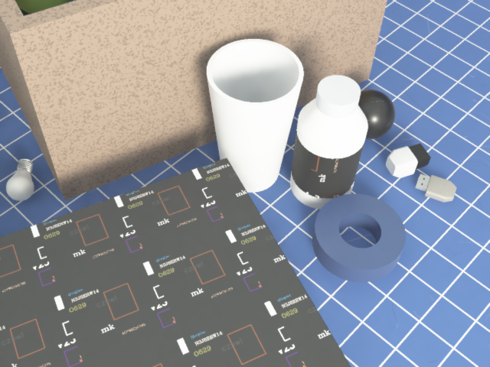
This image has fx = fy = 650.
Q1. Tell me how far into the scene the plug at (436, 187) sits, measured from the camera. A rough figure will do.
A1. About 534 mm.

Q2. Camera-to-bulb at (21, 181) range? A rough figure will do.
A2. About 511 mm.

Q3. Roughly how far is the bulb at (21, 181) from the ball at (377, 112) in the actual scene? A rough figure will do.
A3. About 291 mm.

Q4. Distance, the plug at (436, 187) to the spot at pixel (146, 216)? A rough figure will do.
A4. About 239 mm.

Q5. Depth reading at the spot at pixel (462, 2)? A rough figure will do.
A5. About 695 mm.

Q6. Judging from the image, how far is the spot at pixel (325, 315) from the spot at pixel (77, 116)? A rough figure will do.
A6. About 228 mm.

